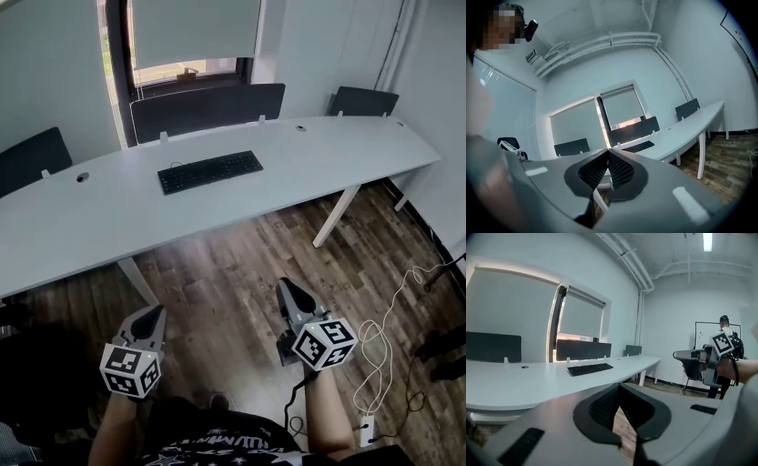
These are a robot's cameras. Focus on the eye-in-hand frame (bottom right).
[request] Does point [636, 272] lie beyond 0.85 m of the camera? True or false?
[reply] true
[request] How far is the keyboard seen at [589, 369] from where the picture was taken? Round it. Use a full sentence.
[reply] The distance between the lens and the keyboard seen at [589, 369] is 0.7 m.
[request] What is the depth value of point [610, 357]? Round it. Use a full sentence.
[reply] From the lens, point [610, 357] is about 1.4 m away.
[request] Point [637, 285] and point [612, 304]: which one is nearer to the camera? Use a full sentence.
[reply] Of point [637, 285] and point [612, 304], the shallower in depth is point [612, 304].
